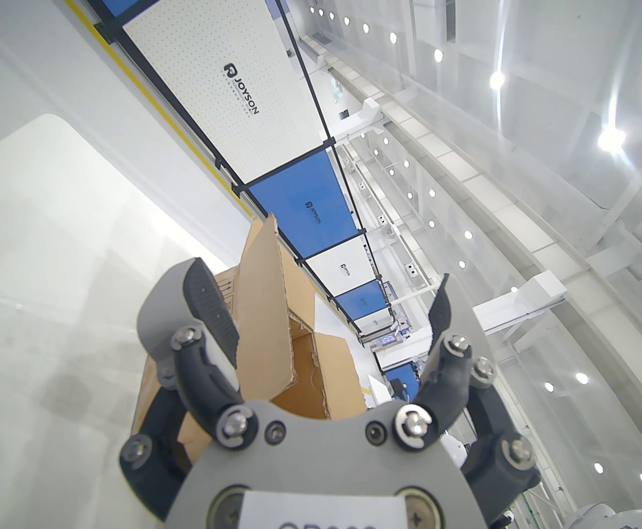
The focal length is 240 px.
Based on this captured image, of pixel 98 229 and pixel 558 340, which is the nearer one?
pixel 98 229

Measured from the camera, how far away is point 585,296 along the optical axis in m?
5.596

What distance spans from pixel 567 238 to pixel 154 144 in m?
9.418

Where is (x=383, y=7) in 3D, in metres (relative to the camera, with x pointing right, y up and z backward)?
(2.199, 10.138, -8.710)

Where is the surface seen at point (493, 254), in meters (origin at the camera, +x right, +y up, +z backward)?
(5.536, 0.326, -7.821)

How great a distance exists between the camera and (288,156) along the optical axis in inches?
93.39

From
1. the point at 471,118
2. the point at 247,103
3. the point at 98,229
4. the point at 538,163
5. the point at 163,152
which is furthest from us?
the point at 471,118

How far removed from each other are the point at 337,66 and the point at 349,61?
0.720 metres

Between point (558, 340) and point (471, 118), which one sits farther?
point (471, 118)

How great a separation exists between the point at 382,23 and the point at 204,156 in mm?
11818

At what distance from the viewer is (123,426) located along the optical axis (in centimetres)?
27.7

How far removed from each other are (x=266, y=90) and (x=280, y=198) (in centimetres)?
104.9

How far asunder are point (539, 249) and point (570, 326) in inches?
86.24

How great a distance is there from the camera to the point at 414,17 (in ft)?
26.939

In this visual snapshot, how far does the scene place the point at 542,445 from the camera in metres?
6.742

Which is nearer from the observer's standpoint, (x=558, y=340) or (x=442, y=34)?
(x=558, y=340)

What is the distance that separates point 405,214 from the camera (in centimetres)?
1055.7

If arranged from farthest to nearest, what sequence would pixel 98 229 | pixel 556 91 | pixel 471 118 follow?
pixel 471 118
pixel 556 91
pixel 98 229

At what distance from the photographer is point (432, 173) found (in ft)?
31.069

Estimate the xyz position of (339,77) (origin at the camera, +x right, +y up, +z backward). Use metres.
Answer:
(0.601, 8.972, -11.172)

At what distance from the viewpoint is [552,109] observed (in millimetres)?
5910

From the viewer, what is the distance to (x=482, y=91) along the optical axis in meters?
7.588

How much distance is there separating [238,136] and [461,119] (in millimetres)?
9586
